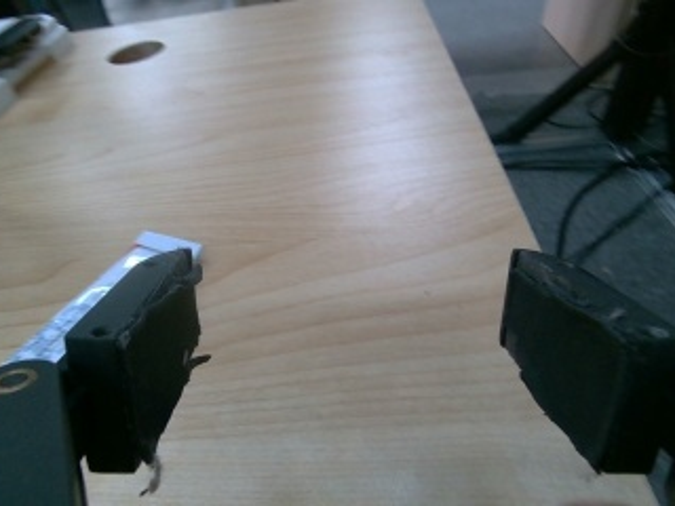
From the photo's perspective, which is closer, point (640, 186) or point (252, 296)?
point (252, 296)

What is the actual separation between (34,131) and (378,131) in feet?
0.763

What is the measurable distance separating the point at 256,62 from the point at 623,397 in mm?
335

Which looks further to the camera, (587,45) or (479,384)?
(587,45)

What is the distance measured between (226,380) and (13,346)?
90mm

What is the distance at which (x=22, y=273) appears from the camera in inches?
7.83

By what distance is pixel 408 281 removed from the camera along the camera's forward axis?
174mm

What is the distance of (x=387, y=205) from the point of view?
0.680 ft

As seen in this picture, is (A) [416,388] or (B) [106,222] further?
(B) [106,222]

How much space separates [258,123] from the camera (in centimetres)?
27.3

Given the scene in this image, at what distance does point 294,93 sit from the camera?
0.295 metres

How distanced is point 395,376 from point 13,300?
0.162 m

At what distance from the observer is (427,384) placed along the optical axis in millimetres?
144

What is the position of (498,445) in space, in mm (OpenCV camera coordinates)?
(44, 53, 129)

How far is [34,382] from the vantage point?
0.060 m

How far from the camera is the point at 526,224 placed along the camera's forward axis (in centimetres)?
19.0

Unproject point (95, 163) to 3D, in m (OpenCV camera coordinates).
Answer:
(-0.141, -0.052, 0.260)
